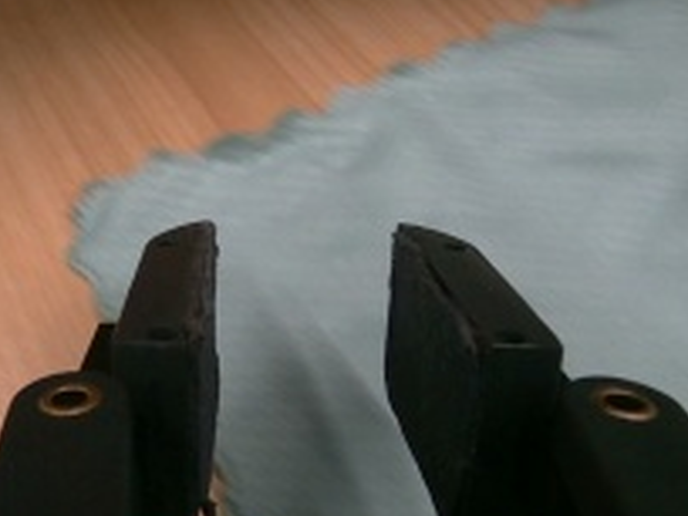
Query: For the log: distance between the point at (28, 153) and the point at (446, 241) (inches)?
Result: 4 inches
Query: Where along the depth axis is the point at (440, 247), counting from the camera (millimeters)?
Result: 93 millimeters
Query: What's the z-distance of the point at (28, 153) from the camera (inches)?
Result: 6 inches
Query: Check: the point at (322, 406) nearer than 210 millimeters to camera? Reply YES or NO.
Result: YES
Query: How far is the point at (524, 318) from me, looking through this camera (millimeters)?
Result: 78 millimeters
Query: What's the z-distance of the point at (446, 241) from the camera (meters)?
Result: 0.10 meters
